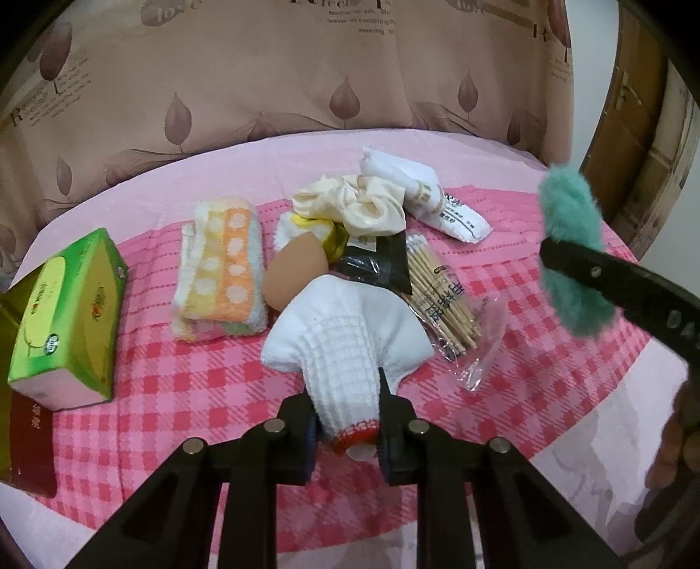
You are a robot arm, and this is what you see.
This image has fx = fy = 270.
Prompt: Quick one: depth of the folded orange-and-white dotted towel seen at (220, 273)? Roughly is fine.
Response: 16 cm

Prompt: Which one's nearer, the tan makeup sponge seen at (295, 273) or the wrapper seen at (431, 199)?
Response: The tan makeup sponge

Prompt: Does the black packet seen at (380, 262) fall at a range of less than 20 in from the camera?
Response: Yes

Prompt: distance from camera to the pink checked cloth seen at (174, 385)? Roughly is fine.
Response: 14 cm

